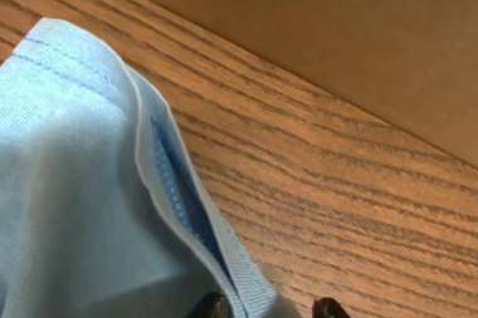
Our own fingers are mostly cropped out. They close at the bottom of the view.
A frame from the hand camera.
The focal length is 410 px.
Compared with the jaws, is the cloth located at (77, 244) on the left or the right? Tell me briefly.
Left!
